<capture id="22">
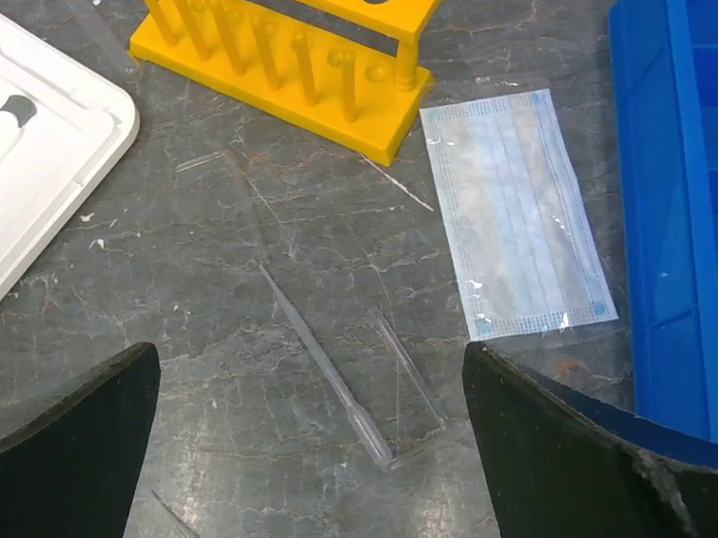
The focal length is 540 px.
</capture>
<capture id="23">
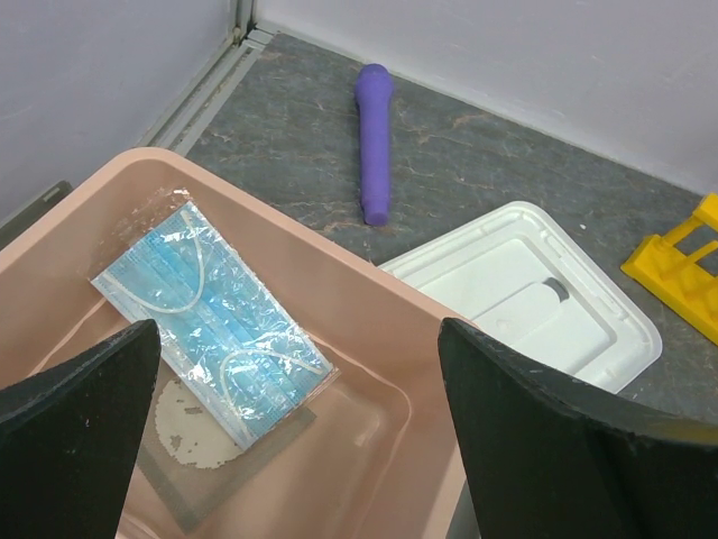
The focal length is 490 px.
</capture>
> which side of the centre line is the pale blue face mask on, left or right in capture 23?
left
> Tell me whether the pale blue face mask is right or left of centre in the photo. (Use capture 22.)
right
